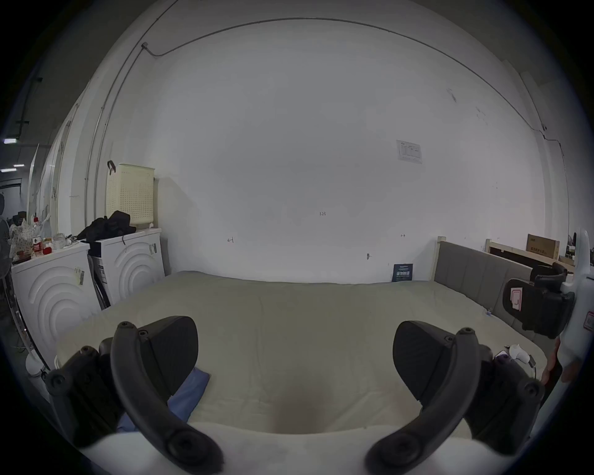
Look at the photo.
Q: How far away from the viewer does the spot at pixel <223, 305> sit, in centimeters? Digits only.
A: 77.7
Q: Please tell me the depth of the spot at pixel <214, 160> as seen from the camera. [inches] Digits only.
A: 43.7
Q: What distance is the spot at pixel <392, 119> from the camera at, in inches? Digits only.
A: 39.7
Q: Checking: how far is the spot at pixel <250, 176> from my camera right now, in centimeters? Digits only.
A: 111.9
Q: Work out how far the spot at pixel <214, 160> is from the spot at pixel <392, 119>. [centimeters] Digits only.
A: 137.0
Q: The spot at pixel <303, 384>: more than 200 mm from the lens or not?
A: yes
